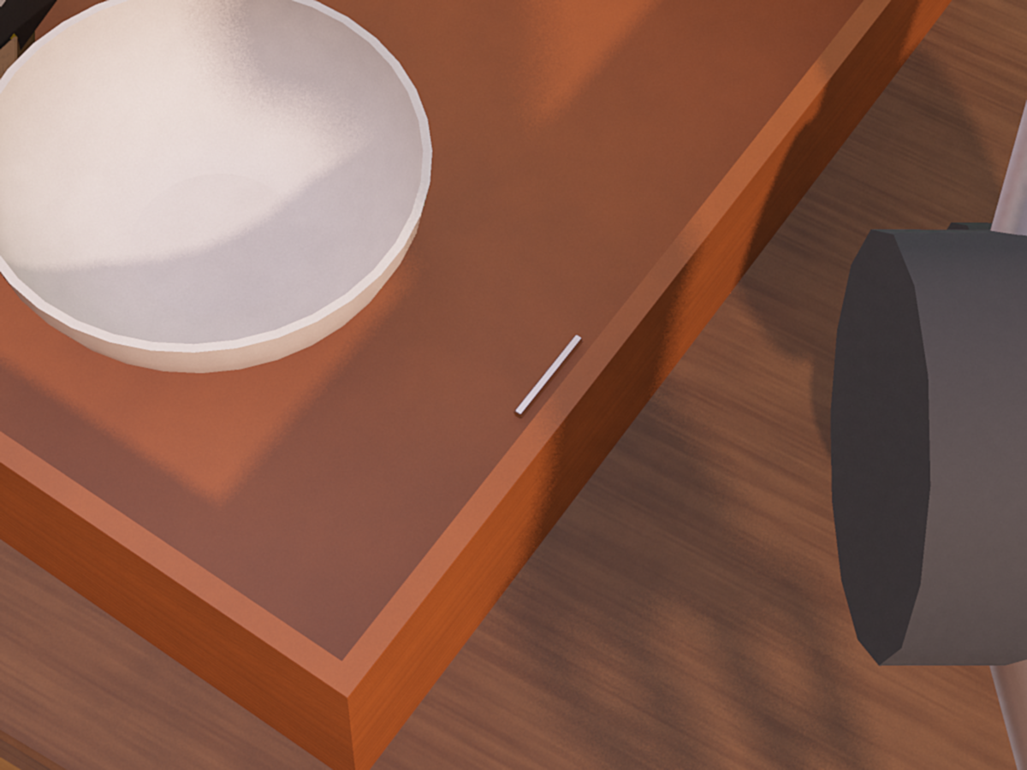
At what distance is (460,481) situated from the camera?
638 mm

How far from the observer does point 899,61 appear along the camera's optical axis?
730 mm

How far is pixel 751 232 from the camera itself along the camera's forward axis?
2.167 feet

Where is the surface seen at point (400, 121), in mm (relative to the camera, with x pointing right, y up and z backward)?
(-39, 92, -663)

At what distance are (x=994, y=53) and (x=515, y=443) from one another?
298 mm

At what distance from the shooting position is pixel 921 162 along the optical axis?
28.21 inches

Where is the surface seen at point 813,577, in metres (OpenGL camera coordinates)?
(0.099, -0.063, -0.628)

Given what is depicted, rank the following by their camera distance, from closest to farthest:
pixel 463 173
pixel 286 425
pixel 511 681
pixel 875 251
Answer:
pixel 875 251 → pixel 511 681 → pixel 286 425 → pixel 463 173

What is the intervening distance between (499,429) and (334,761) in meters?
0.130

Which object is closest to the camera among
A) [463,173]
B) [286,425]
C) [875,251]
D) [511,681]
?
[875,251]

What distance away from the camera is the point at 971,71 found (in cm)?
74.0

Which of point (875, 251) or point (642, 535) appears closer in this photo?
point (875, 251)

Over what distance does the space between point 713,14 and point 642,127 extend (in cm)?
6.4

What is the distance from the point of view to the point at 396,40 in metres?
0.734

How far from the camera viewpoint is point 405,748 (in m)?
0.594

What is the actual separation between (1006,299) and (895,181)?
0.406m

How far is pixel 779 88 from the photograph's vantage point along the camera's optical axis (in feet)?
2.389

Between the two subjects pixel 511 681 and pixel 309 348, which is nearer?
pixel 511 681

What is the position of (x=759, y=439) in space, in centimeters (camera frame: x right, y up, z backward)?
(8.4, -1.9, -65.4)

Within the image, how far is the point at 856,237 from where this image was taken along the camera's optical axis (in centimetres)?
69.8

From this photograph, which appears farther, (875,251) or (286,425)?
(286,425)

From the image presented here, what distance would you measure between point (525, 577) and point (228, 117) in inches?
8.15

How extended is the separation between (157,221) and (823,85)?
9.39 inches
